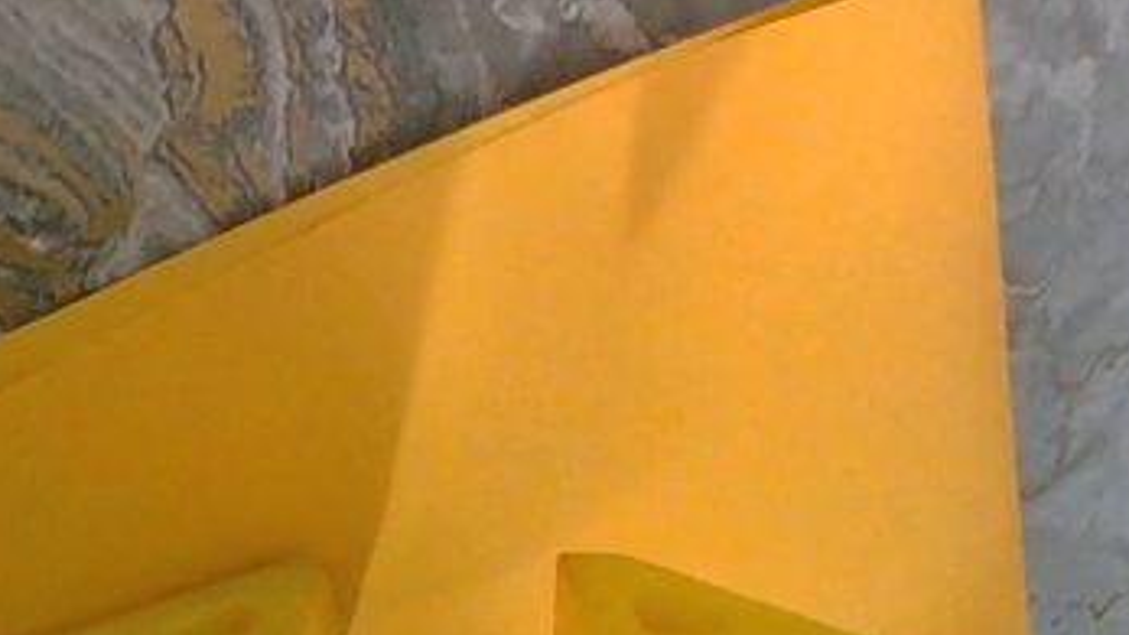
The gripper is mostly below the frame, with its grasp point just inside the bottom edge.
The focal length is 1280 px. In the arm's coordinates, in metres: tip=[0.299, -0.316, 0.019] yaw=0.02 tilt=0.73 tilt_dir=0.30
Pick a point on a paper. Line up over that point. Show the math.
Paper: pixel (665, 346)
Where the gripper would land: (400, 604)
Error right in the picture ≈ 0.028 m
Error up in the picture ≈ 0.013 m
Picture right, in the arm's axes = (cos(yaw), sin(yaw)) = (cos(0.02), sin(0.02)) = (1.000, 0.020)
Picture up, in the arm's axes = (-sin(yaw), cos(yaw)) = (-0.020, 1.000)
Move = error right · picture right + error up · picture up = 0.028 · (1.000, 0.020) + 0.013 · (-0.020, 1.000) = (0.028, 0.014) m
Goal = tip + move = (0.299, -0.316) + (0.028, 0.014) = (0.327, -0.302) m
Distance to move = √(0.028² + 0.014²) = 0.031 m
Lined up to begin with (within 0.02 m)? 0.031 ≥ 0.02, so no
